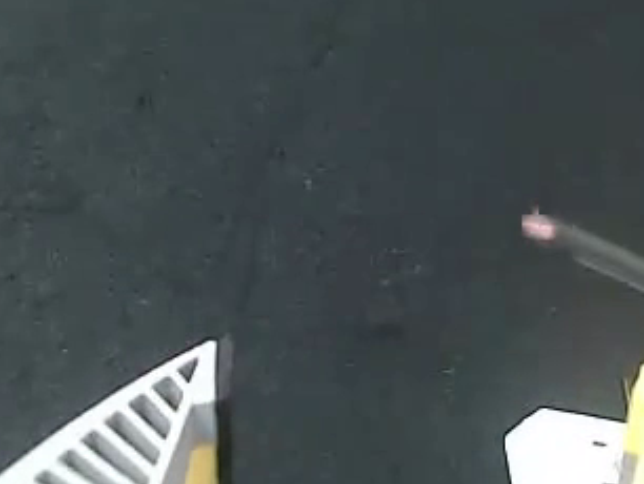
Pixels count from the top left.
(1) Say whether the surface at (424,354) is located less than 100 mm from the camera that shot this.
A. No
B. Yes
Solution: A
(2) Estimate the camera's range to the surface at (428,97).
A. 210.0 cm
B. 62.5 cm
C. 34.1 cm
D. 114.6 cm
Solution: C
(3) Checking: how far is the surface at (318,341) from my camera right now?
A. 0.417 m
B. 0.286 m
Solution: B
